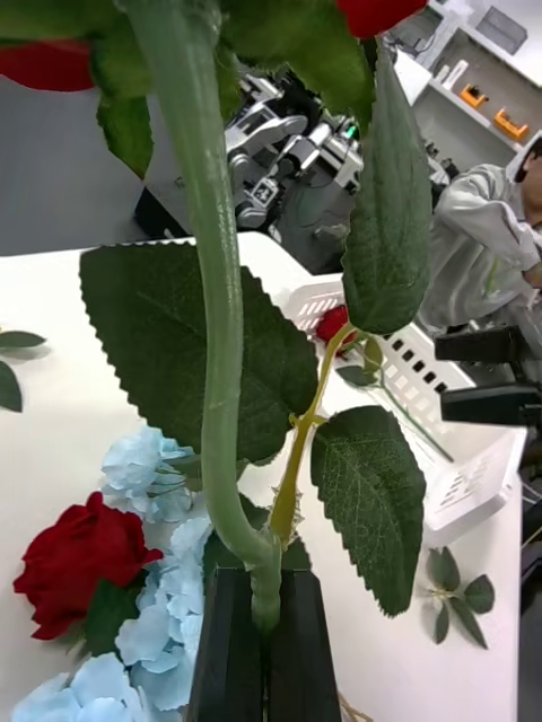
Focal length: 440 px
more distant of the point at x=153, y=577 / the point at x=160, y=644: the point at x=153, y=577
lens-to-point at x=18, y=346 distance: 41.3 cm
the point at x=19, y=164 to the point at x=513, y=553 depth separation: 139.3 cm
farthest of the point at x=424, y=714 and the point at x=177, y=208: the point at x=177, y=208
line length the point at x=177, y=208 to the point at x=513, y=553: 201.7 cm
